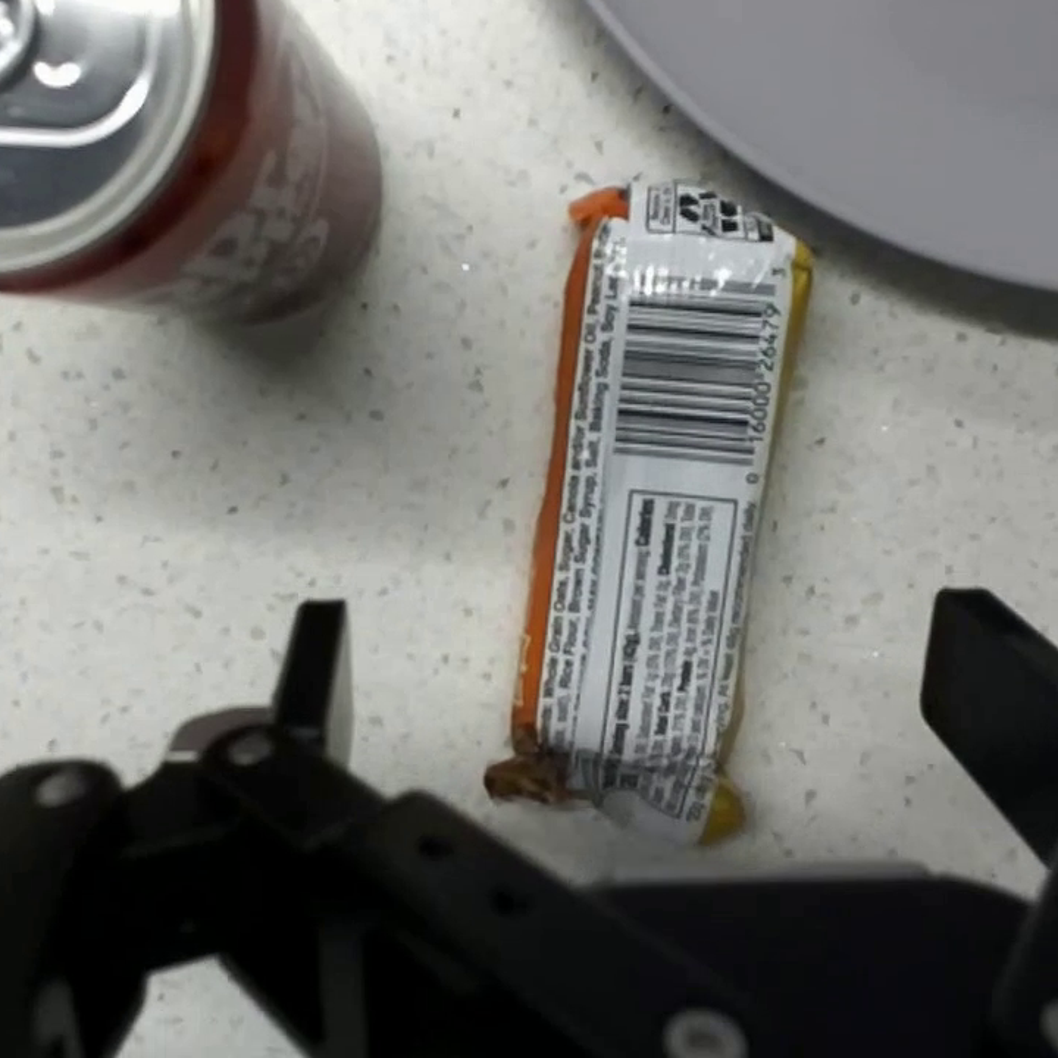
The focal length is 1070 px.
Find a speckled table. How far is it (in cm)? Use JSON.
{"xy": [147, 513], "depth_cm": 22.8}
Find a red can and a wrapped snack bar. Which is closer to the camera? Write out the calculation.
Red can: pixel (60, 156), depth ~ 11.6 cm
Wrapped snack bar: pixel (663, 513), depth ~ 19.1 cm
Compare the depths: 11.6 < 19.1
Closer: red can
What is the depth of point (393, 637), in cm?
22.6
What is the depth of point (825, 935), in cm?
8.6
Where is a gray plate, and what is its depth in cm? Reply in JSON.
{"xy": [1030, 132], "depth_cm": 19.6}
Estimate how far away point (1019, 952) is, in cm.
7.6
